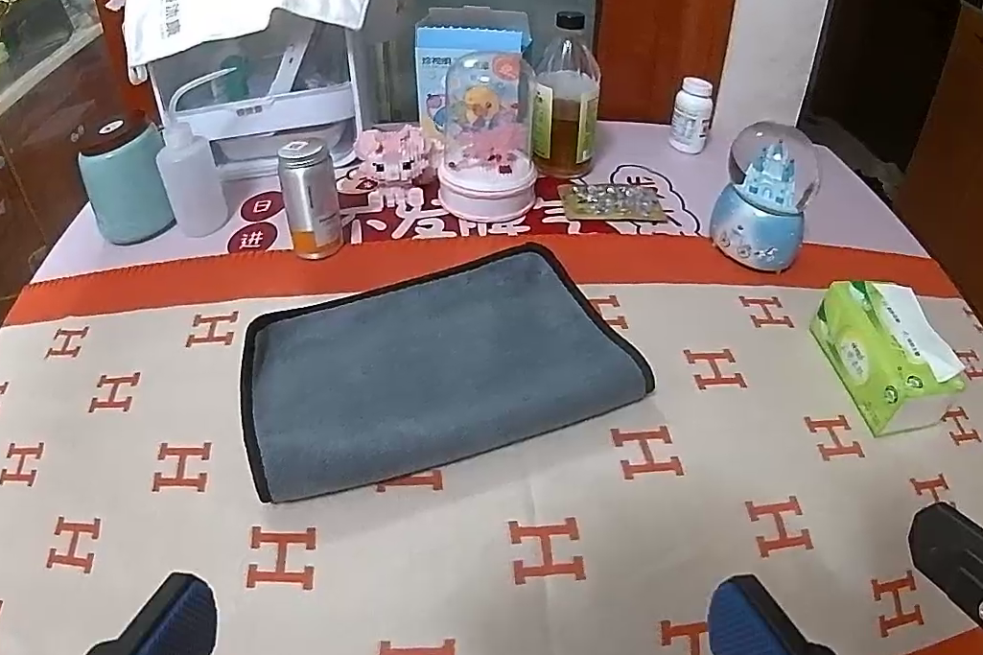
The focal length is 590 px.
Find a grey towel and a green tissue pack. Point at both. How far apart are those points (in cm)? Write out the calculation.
Grey towel: at (431, 362), depth ≈ 46.2 cm
Green tissue pack: at (886, 353), depth ≈ 39.8 cm
Gap in the image plane ≈ 38.0 cm
Depth gap = 46.2 - 39.8 = 6.4 cm
Straight-line distance = √(gap in the image plane² + depth gap²) = √(38.0² + 6.4²) = 38.5 cm
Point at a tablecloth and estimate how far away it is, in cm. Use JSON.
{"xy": [459, 559], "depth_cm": 37.3}
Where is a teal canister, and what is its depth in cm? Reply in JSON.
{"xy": [124, 180], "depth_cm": 54.5}
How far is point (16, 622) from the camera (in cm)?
33.3
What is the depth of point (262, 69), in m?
0.570
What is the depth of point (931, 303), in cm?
53.0
